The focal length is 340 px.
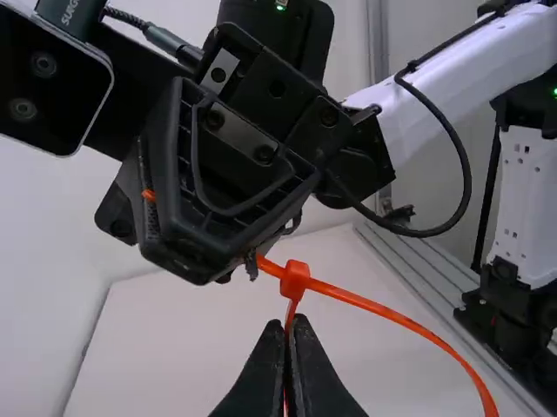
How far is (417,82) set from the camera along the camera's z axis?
0.831 feet

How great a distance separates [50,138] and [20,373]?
1.853ft

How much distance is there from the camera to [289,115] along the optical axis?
151 mm

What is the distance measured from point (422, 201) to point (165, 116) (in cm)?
104.2

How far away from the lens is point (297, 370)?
0.213ft

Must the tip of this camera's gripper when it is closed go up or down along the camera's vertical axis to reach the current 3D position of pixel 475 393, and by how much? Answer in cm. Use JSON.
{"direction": "down", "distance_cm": 23.0}

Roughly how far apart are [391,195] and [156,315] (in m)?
0.707

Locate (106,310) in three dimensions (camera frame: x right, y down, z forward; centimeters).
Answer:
(-42.9, 23.6, 80.5)

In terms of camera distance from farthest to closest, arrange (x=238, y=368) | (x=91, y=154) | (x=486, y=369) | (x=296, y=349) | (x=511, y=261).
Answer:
(x=91, y=154), (x=238, y=368), (x=486, y=369), (x=511, y=261), (x=296, y=349)

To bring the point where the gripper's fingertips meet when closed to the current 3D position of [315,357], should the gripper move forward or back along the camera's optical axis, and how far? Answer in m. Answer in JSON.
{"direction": "back", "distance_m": 0.026}

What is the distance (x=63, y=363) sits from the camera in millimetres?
623

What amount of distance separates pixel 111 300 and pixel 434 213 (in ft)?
3.150

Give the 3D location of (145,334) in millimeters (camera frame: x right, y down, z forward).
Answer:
(-295, 258, 711)

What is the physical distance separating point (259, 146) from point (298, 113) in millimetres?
29

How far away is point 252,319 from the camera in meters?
0.705

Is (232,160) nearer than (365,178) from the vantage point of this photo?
Yes

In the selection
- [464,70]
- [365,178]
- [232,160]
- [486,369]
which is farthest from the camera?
[486,369]

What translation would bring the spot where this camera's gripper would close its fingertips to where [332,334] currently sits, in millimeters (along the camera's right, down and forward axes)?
(85, 194, 539)

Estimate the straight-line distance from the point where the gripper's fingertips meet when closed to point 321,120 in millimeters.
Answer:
93

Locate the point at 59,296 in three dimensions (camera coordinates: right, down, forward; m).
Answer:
(-0.452, 0.170, 0.672)

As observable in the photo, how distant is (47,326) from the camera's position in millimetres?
606

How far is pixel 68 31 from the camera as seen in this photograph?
0.121m

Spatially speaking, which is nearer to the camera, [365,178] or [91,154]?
[365,178]

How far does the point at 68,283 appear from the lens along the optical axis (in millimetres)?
715

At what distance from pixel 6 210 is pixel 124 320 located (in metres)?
0.328

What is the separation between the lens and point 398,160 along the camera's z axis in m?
0.258

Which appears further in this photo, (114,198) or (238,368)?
(238,368)
